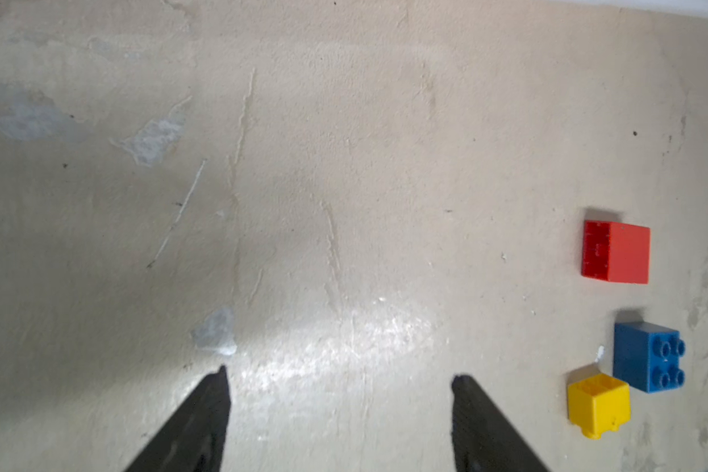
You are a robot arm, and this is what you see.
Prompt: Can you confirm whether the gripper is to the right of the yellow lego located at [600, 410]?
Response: nope

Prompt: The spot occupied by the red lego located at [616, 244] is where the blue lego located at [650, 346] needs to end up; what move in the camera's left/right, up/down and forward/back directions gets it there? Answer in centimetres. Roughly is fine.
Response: left by 2 centimeters, up by 6 centimeters and back by 0 centimeters

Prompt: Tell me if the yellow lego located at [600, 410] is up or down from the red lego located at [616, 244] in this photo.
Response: down

